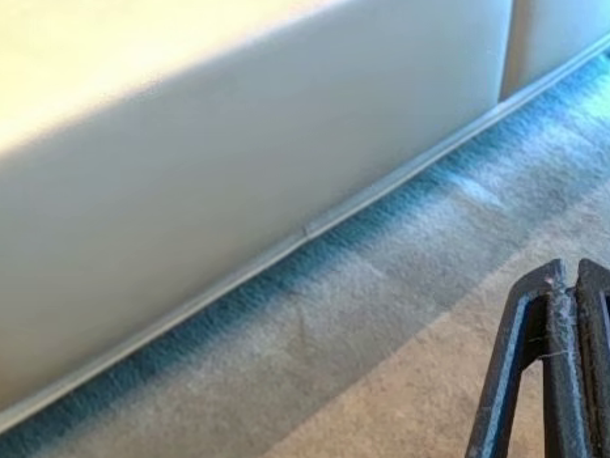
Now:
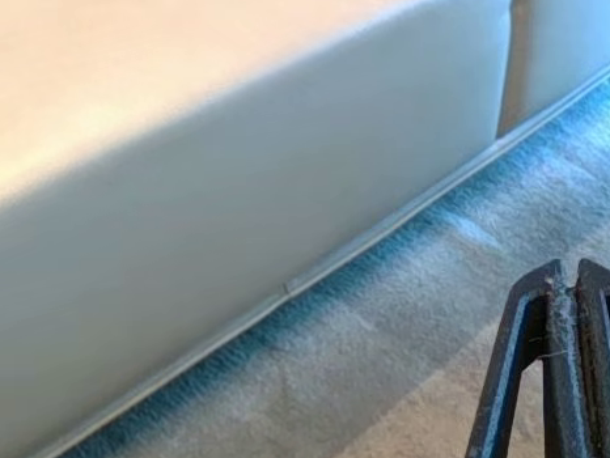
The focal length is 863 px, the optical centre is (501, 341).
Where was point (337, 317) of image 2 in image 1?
[349, 265]
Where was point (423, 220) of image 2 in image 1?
[429, 180]
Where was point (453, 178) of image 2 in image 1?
[457, 138]
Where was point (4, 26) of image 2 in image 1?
out of view
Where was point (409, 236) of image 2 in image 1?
[416, 194]
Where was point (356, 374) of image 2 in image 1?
[368, 317]
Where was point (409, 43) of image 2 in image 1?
[420, 2]
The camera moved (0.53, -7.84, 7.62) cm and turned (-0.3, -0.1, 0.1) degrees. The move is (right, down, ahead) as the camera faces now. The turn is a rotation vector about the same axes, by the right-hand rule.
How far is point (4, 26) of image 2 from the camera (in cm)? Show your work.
In image 1: out of view, so can't triangulate
Estimated depth ≈ 71.4 cm
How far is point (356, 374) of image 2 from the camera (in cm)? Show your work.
In image 1: (368, 317)
Lens distortion: small
With the camera's turn undone = (368, 317) rotated by (0.3, 0.1, -0.1) degrees = (369, 313)
Shift in y = 313 - 374 = -61 px
Pixels from centre = 313 - 341 = -28 px
Depth = (focal length * move down - pixels from centre * move ahead) / shift = (863 * (-7.84) - (-28) * 7.62) / (-61) = (-6765.92 - (-213.36)) / (-61) = -6552.56 / (-61) = 107.4 cm
